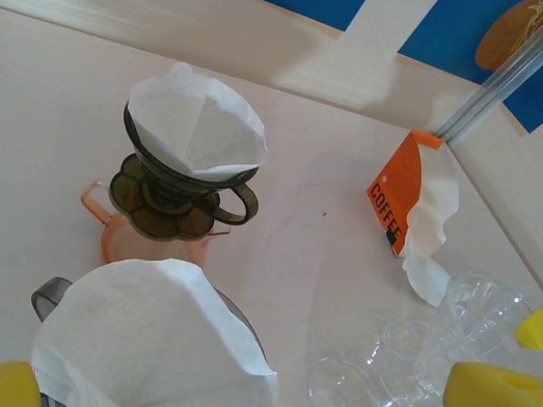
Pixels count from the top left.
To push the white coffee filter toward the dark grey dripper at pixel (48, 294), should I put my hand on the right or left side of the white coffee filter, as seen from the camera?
Right.
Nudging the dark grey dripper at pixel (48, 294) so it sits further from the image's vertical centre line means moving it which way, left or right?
Left.
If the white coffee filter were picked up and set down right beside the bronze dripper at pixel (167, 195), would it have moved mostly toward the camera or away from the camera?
Away from the camera.
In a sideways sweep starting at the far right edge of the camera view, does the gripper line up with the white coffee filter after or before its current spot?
After.
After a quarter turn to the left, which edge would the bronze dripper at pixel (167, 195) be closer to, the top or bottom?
Bottom.
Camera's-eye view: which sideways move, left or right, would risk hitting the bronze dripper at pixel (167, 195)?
Left.
